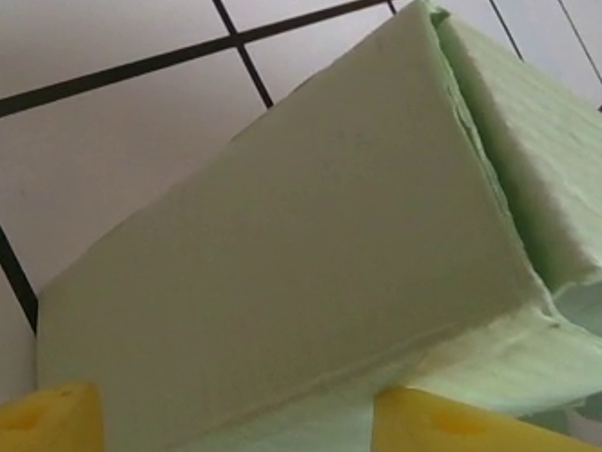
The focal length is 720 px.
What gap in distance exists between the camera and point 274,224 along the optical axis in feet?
0.331

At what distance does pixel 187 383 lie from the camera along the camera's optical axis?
10.7 centimetres

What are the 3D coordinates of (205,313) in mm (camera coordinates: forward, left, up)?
(108, 14, -13)

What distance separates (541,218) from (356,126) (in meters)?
0.027

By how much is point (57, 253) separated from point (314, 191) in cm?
7.8

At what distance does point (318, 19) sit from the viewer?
9.86 inches

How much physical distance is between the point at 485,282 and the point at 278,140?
40mm

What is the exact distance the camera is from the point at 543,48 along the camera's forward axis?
399 mm

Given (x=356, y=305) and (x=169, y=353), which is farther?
(x=169, y=353)

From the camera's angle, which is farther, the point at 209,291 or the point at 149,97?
the point at 149,97

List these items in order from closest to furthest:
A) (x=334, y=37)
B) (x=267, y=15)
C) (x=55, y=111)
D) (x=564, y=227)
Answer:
1. (x=564, y=227)
2. (x=55, y=111)
3. (x=267, y=15)
4. (x=334, y=37)

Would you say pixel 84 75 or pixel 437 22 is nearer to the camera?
pixel 437 22

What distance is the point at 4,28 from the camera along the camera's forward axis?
0.515 feet

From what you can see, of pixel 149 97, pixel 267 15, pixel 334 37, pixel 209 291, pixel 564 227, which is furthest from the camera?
pixel 334 37

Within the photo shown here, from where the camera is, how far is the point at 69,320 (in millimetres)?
136

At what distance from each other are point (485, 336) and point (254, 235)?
0.037 metres

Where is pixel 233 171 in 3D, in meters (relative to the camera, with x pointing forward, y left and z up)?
(0.111, 0.011, 0.008)

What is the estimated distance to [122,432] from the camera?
0.115m

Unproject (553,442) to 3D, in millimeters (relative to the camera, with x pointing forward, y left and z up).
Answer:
(80, -26, -22)

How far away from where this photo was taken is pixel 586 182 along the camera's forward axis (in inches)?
3.51

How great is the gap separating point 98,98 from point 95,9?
0.026 m

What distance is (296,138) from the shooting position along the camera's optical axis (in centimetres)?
10.2
